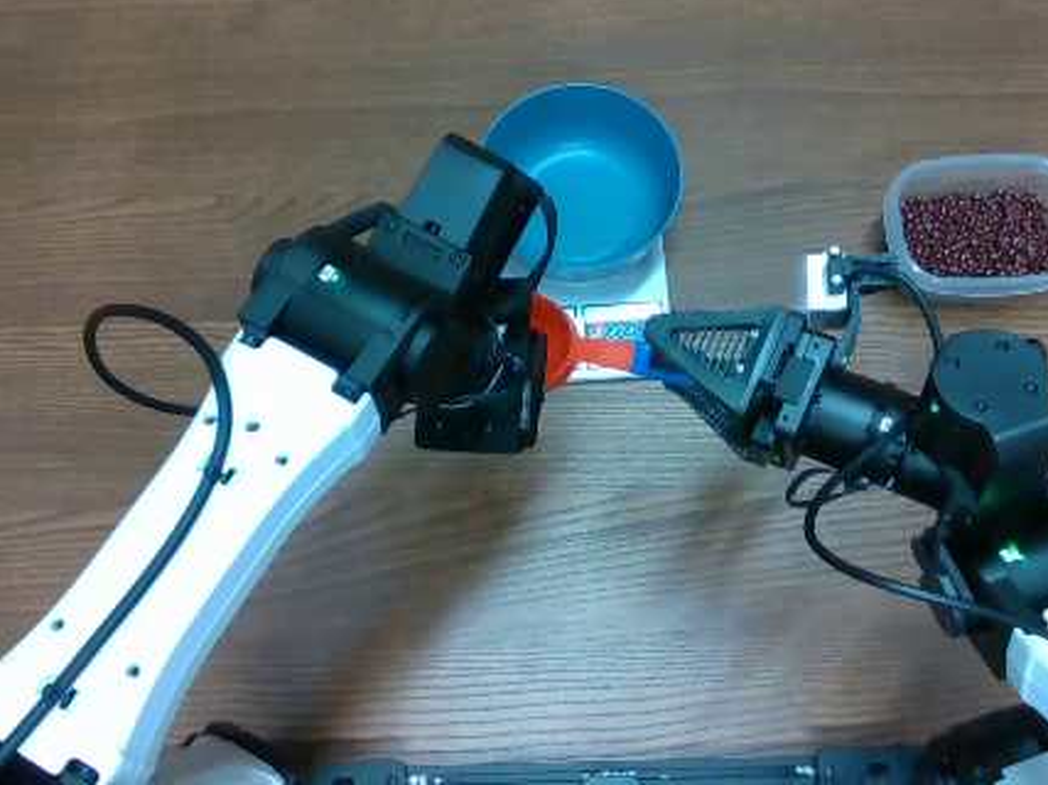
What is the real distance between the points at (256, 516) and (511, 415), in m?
0.217
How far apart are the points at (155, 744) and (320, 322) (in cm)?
17.5
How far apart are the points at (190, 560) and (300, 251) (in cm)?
13.6
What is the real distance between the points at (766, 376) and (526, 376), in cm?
13.4
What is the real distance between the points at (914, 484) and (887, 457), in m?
0.021
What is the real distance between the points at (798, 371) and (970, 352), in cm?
10.1
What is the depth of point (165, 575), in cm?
41.7
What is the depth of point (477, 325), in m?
0.587
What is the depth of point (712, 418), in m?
0.722
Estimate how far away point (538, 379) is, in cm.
64.9
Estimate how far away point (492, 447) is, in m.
0.628
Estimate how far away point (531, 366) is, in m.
0.638
